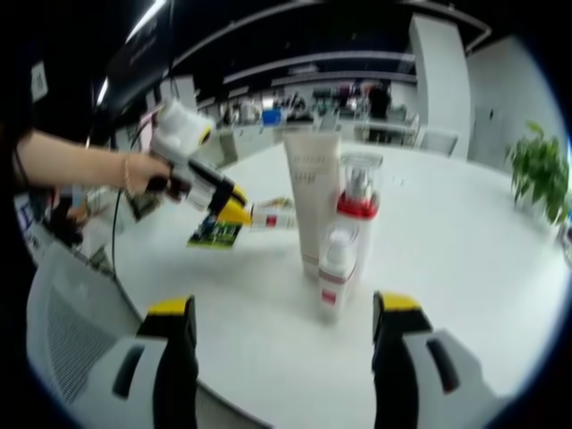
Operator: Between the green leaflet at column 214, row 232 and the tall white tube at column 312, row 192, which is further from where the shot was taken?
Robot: The green leaflet.
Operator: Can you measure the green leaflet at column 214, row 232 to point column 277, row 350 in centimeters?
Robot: 27.3 centimetres.
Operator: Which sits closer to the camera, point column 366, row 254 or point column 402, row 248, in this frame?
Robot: Point column 366, row 254.
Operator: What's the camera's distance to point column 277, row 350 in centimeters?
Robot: 16.7 centimetres.
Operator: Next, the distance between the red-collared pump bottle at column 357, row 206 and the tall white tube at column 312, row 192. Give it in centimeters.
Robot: 5.3 centimetres.
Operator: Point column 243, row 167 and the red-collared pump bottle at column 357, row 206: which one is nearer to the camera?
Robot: The red-collared pump bottle at column 357, row 206.
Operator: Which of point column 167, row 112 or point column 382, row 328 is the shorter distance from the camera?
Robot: Point column 382, row 328.
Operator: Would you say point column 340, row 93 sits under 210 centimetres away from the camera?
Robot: Nope.
